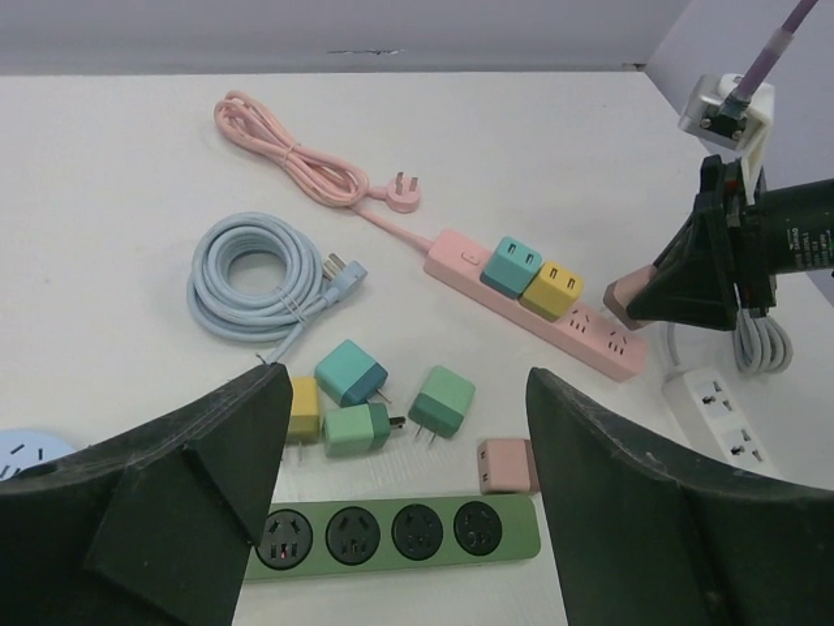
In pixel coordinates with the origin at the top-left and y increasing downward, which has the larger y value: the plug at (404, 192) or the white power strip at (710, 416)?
the white power strip

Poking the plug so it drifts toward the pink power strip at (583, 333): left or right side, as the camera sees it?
left

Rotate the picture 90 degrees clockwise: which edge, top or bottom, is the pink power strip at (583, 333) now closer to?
bottom

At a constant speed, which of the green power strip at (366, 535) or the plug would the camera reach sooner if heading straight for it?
the green power strip

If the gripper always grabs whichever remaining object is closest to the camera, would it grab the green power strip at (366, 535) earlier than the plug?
yes

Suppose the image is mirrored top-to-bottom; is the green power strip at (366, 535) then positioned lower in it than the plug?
no

